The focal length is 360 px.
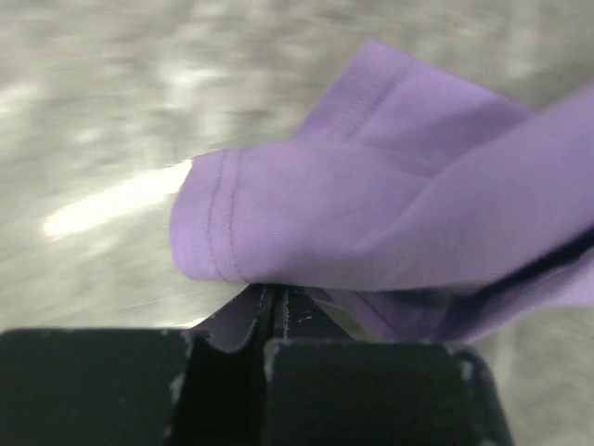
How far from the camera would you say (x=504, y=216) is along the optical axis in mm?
134

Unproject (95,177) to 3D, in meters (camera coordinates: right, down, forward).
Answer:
(-0.084, -0.020, 0.150)

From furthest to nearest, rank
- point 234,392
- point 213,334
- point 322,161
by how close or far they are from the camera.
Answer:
point 322,161
point 213,334
point 234,392

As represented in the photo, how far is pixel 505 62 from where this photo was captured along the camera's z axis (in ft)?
0.504

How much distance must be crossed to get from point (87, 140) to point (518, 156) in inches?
6.68

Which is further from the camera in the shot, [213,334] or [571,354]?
[571,354]

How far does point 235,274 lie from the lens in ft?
0.444

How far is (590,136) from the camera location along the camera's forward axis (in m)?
0.130

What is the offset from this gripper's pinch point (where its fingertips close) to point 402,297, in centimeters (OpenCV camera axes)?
(5.0, 1.2, 0.1)

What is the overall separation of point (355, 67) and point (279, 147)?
0.151 ft

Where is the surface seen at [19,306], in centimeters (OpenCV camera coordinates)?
(-11.9, 3.5, 15.4)

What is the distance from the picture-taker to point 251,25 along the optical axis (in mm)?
147

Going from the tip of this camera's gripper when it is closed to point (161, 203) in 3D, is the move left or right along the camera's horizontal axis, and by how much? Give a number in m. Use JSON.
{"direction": "left", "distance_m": 0.050}

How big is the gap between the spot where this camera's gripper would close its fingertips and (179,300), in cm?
4.7

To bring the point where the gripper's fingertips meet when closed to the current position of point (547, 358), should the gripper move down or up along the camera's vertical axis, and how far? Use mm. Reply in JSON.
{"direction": "down", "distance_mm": 45}

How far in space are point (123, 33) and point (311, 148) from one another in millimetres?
89

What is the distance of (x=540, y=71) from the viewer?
0.508ft

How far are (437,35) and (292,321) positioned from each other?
0.135m

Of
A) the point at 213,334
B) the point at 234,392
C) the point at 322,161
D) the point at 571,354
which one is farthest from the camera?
the point at 571,354

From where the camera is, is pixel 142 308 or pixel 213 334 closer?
pixel 213 334

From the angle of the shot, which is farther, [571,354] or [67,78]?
[571,354]

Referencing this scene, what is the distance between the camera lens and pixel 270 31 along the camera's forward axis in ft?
0.484

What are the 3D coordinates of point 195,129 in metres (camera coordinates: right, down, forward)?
(-0.042, -0.040, 0.150)

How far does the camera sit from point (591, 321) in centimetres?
16.8

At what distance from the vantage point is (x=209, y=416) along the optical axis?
44 mm

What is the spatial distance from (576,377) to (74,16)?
0.272 metres
